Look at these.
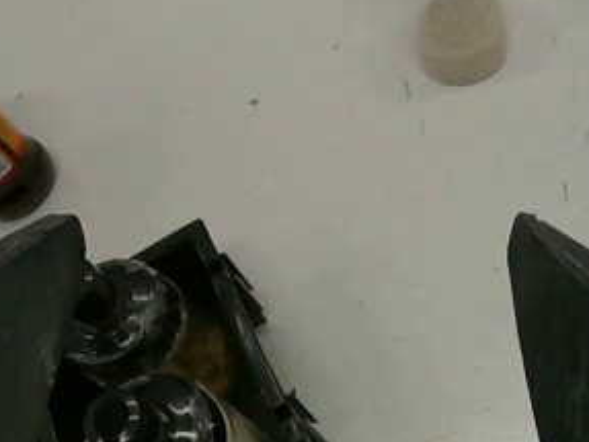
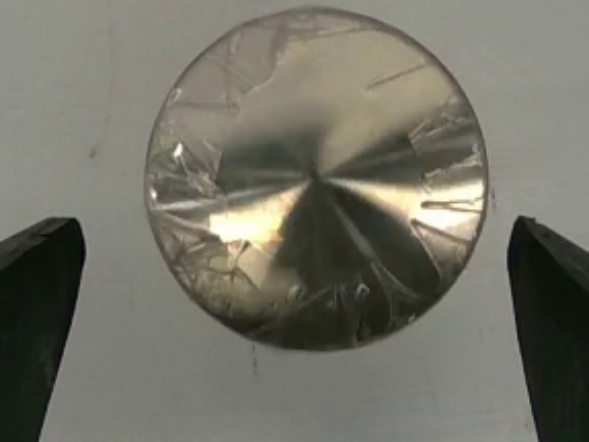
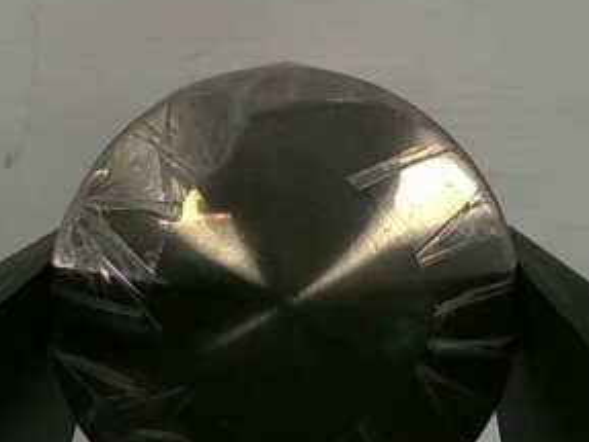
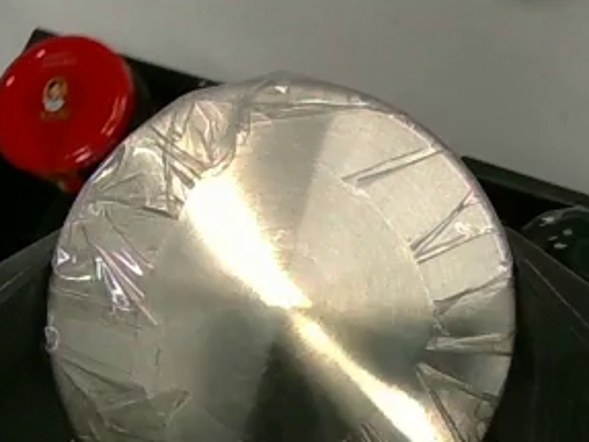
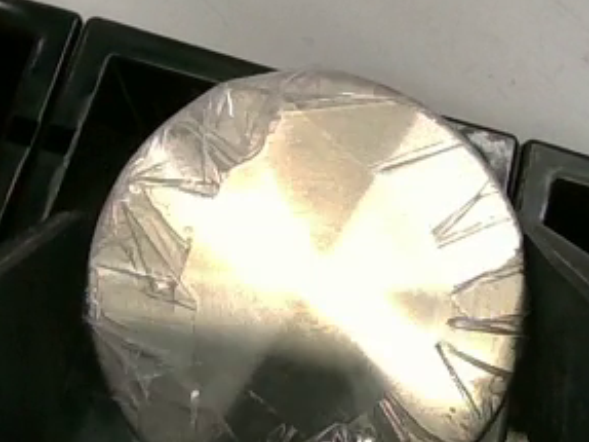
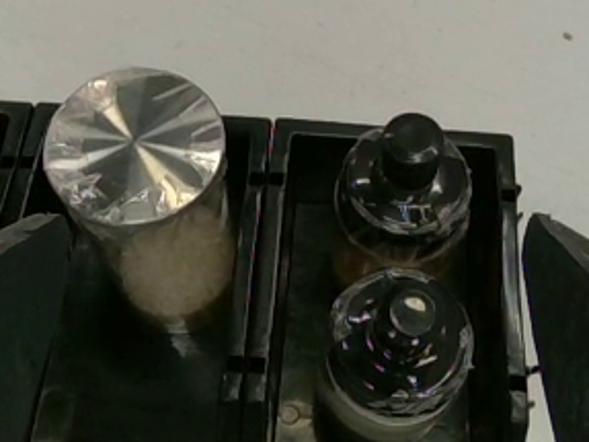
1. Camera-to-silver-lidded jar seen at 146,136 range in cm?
30.9 cm
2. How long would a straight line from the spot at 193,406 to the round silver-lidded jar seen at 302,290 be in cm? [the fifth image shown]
2.3 cm
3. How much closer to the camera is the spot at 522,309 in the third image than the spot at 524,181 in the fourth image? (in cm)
24.7 cm
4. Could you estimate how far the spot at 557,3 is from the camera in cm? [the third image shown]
26.6 cm
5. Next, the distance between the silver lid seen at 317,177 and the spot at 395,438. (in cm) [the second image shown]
18.0 cm
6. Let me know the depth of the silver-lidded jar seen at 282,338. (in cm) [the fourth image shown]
11.2 cm
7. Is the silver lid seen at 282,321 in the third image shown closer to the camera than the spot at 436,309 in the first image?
yes
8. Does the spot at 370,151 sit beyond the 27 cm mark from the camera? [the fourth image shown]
no
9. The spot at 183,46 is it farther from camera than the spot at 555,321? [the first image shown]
yes
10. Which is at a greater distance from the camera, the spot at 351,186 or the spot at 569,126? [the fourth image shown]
the spot at 569,126
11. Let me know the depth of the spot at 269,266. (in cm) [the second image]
16.1 cm
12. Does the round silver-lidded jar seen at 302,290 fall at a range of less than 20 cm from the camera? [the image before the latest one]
yes
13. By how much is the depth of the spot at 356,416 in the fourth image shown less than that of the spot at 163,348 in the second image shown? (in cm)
20.4 cm
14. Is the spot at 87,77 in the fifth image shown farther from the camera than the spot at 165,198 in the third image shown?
yes
